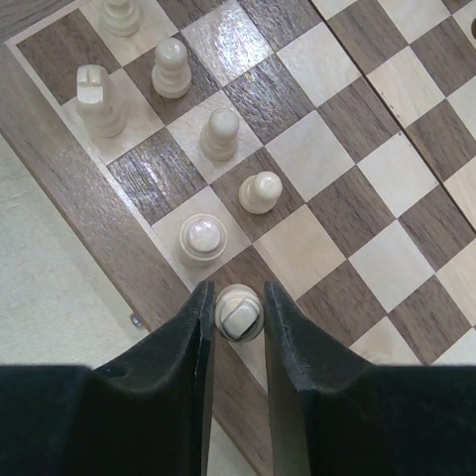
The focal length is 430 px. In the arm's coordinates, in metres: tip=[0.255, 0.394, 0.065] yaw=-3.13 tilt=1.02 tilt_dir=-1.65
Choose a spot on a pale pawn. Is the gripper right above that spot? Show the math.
Pale pawn: at (170, 73)
Where the gripper would land: (239, 288)
Gap right in the picture ≈ -0.026 m
Gap up in the picture ≈ 0.082 m
Picture right, in the arm's axes = (cos(yaw), sin(yaw)) = (cos(-3.13), sin(-3.13)) = (-1.000, -0.012)
Picture up, in the arm's axes = (-sin(yaw), cos(yaw)) = (0.012, -1.000)
Move = gap right × picture right + gap up × picture up = -0.026 × (-1.000, -0.012) + 0.082 × (0.012, -1.000) = (0.027, -0.082) m
Goal = tip + move = (0.255, 0.394) + (0.027, -0.082) = (0.282, 0.312) m
Length of the move = √(0.027² + (-0.082)²) = 0.086 m
Lined up (within 0.02 m)? 0.086 ≥ 0.02, so no
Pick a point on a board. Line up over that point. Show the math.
Board: at (377, 245)
Where the gripper would land: (239, 288)
Gap right in the picture ≈ 0.066 m
Gap up in the picture ≈ 0.020 m
Picture right, in the arm's axes = (cos(yaw), sin(yaw)) = (cos(-3.13), sin(-3.13)) = (-1.000, -0.012)
Picture up, in the arm's axes = (-sin(yaw), cos(yaw)) = (0.012, -1.000)
Move = gap right × picture right + gap up × picture up = 0.066 × (-1.000, -0.012) + 0.020 × (0.012, -1.000) = (-0.066, -0.021) m
Goal = tip + move = (0.255, 0.394) + (-0.066, -0.021) = (0.189, 0.373) m
Length of the move = √((-0.066)² + (-0.021)²) = 0.069 m
Lined up already (within 0.02 m)? 0.069 ≥ 0.02, so no
